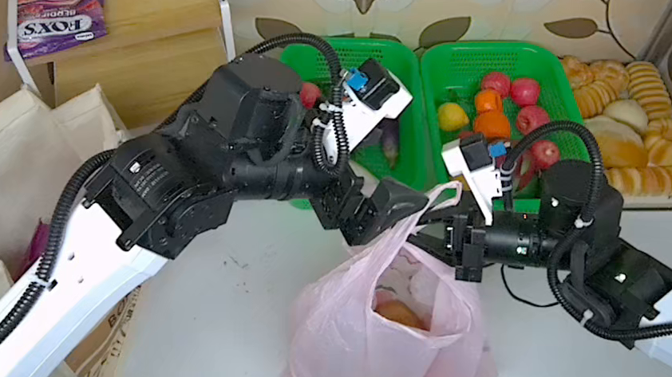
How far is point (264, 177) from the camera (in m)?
0.479
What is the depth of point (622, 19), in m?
1.157
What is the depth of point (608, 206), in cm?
53.7
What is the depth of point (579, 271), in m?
0.563
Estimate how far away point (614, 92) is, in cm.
112.4
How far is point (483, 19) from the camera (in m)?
1.162
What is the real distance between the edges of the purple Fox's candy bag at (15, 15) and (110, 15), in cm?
12.6
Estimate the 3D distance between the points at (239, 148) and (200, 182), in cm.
3.9
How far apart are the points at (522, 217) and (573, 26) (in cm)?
68.6
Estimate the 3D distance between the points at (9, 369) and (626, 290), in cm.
51.3
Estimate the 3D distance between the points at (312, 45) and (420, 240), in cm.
27.1
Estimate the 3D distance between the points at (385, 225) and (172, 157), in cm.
20.9
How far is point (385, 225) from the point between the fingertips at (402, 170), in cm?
7.4
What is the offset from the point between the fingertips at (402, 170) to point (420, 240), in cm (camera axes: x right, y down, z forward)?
2.9, 8.3, 6.9
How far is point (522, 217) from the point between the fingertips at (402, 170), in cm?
14.8
